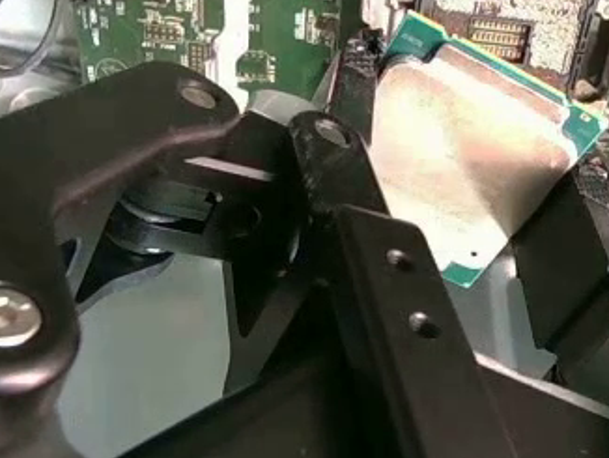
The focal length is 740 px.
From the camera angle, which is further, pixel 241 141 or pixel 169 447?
pixel 241 141

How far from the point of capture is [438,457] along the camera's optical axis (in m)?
0.066

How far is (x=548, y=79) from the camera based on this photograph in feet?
0.798

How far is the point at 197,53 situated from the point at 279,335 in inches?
7.05

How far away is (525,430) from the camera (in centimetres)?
8.1

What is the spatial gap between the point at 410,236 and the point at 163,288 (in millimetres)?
194

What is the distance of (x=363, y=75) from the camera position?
13.7 cm

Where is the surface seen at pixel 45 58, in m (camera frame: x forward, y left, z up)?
(0.286, 0.095, 0.064)

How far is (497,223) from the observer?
14.8cm

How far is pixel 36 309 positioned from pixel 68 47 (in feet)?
0.756

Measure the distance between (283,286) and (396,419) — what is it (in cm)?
3.7

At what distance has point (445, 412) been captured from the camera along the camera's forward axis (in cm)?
7.1

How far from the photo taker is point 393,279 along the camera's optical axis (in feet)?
0.277

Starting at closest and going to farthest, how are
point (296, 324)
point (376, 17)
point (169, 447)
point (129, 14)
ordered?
point (169, 447) → point (296, 324) → point (376, 17) → point (129, 14)

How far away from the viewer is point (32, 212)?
0.081m

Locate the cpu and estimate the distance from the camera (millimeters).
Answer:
(473,143), 139 millimeters

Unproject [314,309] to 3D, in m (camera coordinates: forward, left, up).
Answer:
(0.093, -0.001, -0.010)

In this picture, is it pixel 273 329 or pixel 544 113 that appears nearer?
pixel 273 329
